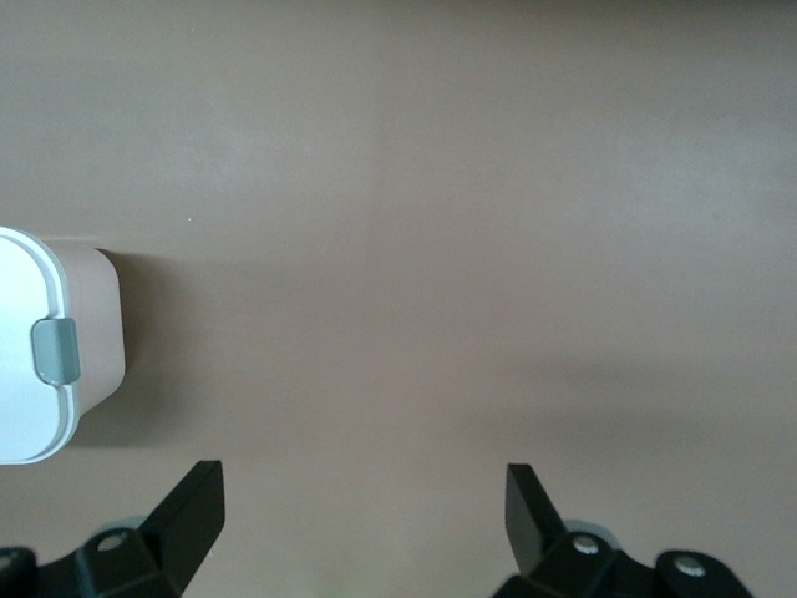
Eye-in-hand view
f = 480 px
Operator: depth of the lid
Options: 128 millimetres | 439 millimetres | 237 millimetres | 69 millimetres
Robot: 439 millimetres
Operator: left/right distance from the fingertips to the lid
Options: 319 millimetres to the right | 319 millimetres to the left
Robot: 319 millimetres to the left
